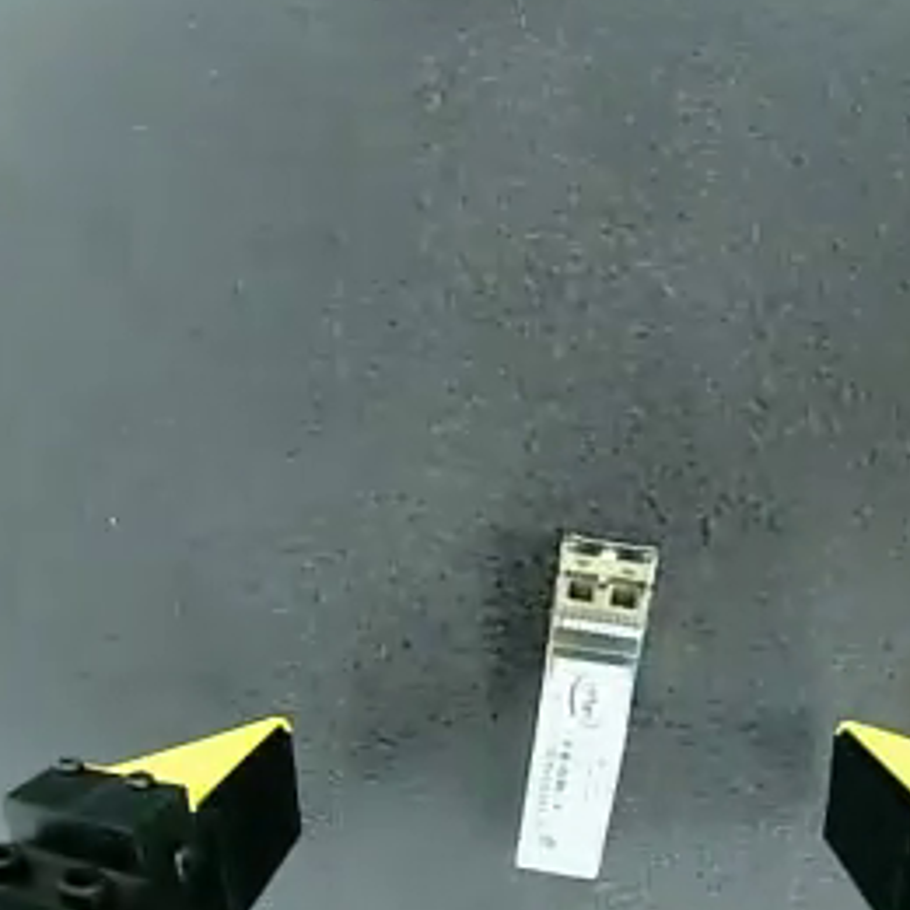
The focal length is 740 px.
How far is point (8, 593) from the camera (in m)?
0.127
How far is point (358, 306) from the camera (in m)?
0.118
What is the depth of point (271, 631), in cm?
12.0
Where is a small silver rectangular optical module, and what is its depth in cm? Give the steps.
Position in the image: (589, 705)
Opposite edges: (539, 701), (629, 715)
Size in the image = √((629 − 539)² + (715 − 701)²) = 91 px
Physical size ≈ 1.4 cm
Depth = focal length × physical size ÷ size in the image = 740 × 1.4 ÷ 91 = 11.4 cm
